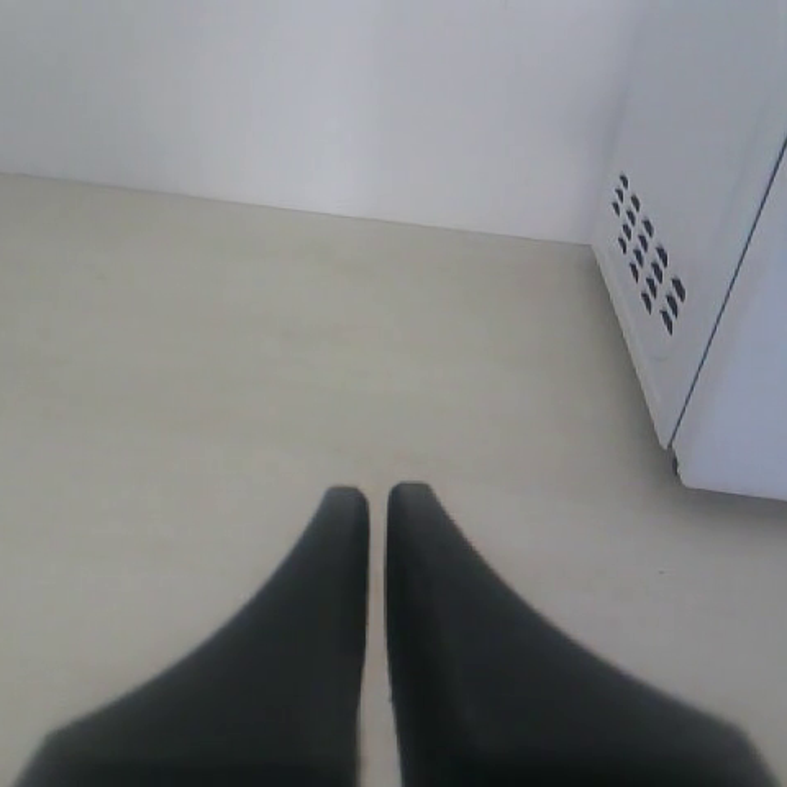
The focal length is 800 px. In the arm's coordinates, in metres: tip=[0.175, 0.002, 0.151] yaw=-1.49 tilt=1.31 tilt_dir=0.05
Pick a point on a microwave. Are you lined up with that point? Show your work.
Microwave: pixel (687, 131)
Going straight down, the gripper lands: below the image
Error right in the image ≈ 0.179 m
Error up in the image ≈ 0.370 m
Image right, in the arm's axes = (cos(yaw), sin(yaw)) = (cos(-1.49), sin(-1.49)) = (0.081, -0.997)
Image up, in the arm's axes = (-sin(yaw), cos(yaw)) = (0.997, 0.081)
Move = error right · image right + error up · image up = 0.179 · (0.081, -0.997) + 0.370 · (0.997, 0.081) = (0.383, -0.148) m
Goal = tip + move = (0.175, 0.002) + (0.383, -0.148) = (0.558, -0.146) m
Length of the move = √(0.383² + (-0.148)²) = 0.411 m
Lined up (within 0.02 m)? 0.411 ≥ 0.02, so no
